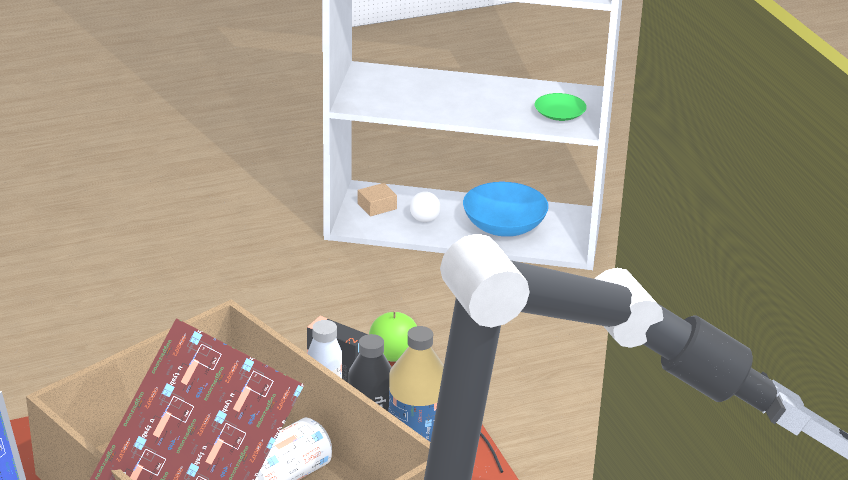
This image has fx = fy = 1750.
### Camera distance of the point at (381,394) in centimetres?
210 cm

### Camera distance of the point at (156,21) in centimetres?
461 cm

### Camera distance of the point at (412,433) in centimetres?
200 cm

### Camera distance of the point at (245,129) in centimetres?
414 cm

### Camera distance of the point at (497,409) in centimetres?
329 cm

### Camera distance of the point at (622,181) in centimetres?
399 cm

